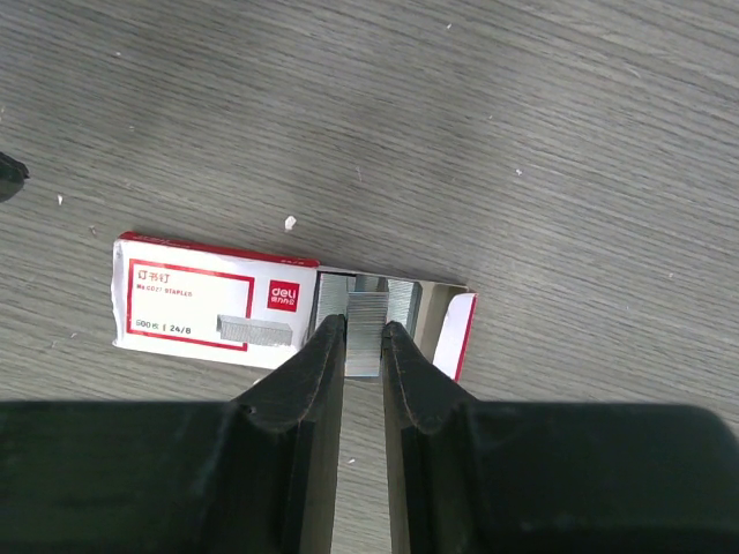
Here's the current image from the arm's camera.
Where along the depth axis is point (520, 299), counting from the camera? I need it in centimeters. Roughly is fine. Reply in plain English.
From the viewpoint of this photo, point (520, 299) is 17cm away.
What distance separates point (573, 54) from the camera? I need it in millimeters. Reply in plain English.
The distance between the lens and point (573, 54) is 149mm.
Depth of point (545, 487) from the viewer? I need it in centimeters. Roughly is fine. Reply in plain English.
The distance between the lens and point (545, 487) is 3cm.
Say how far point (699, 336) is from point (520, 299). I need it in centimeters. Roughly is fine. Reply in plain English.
The distance from point (699, 336) to point (520, 299) is 7cm.
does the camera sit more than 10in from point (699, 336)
no
